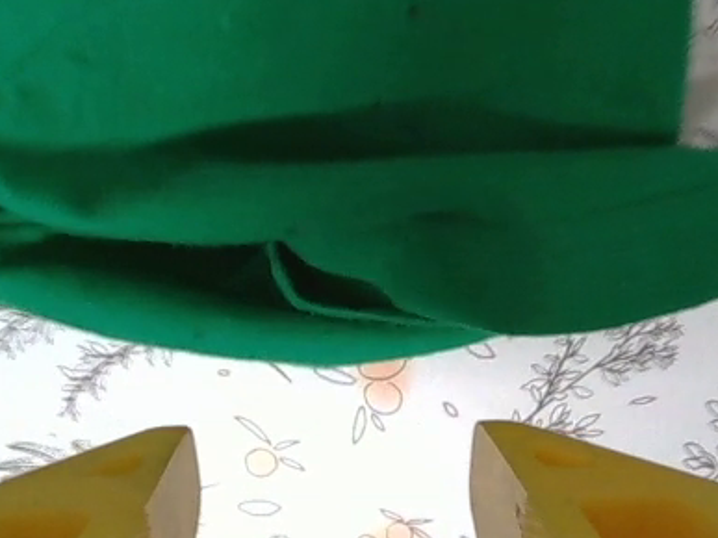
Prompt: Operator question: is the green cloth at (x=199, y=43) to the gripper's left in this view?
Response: yes

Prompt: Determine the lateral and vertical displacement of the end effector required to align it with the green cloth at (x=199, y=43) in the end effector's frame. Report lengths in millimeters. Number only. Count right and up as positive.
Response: (-30, 30)

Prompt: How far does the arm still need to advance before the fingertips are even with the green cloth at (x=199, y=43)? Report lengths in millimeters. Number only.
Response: 96

